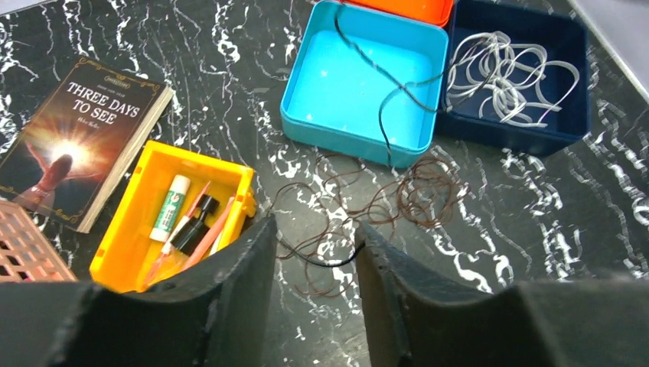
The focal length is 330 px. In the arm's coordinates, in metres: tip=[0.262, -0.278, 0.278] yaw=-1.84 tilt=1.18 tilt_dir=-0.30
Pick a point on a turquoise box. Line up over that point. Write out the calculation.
Turquoise box: pixel (352, 141)
Going straight down, the gripper lands at: (302, 264)
Gap right in the image ≈ 0.057 m
Gap up in the image ≈ 0.141 m
Image right, in the arm's axes = (cos(yaw), sin(yaw)) = (cos(-1.84), sin(-1.84)) = (-0.266, -0.964)
Image up, in the arm's axes = (-sin(yaw), cos(yaw)) = (0.964, -0.266)
Move = gap right * image right + gap up * image up = 0.057 * (-0.266, -0.964) + 0.141 * (0.964, -0.266) = (0.121, -0.092) m
Target = tip + move = (0.262, -0.278) + (0.121, -0.092) = (0.383, -0.370) m
Length of the move = sqrt(0.121^2 + (-0.092)^2) = 0.152 m
Lined up to begin with (within 0.02 m)? 0.152 >= 0.02, so no
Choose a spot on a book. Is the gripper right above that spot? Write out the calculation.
Book: pixel (76, 138)
Going straight down, the gripper lands at: (302, 264)
Gap right in the image ≈ -0.290 m
Gap up in the image ≈ 0.155 m
Image right, in the arm's axes = (cos(yaw), sin(yaw)) = (cos(-1.84), sin(-1.84)) = (-0.266, -0.964)
Image up, in the arm's axes = (-sin(yaw), cos(yaw)) = (0.964, -0.266)
Move = gap right * image right + gap up * image up = -0.290 * (-0.266, -0.964) + 0.155 * (0.964, -0.266) = (0.227, 0.238) m
Target = tip + move = (0.262, -0.278) + (0.227, 0.238) = (0.489, -0.040) m
Length of the move = sqrt(0.227^2 + 0.238^2) = 0.329 m
Lined up (within 0.02 m)? 0.329 >= 0.02, so no
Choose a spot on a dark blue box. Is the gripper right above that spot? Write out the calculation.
Dark blue box: pixel (520, 138)
Going straight down, the gripper lands at: (302, 264)
Gap right in the image ≈ 0.274 m
Gap up in the image ≈ 0.153 m
Image right, in the arm's axes = (cos(yaw), sin(yaw)) = (cos(-1.84), sin(-1.84)) = (-0.266, -0.964)
Image up, in the arm's axes = (-sin(yaw), cos(yaw)) = (0.964, -0.266)
Move = gap right * image right + gap up * image up = 0.274 * (-0.266, -0.964) + 0.153 * (0.964, -0.266) = (0.075, -0.305) m
Target = tip + move = (0.262, -0.278) + (0.075, -0.305) = (0.337, -0.583) m
Length of the move = sqrt(0.075^2 + (-0.305)^2) = 0.314 m
Lined up (within 0.02 m)? 0.314 >= 0.02, so no
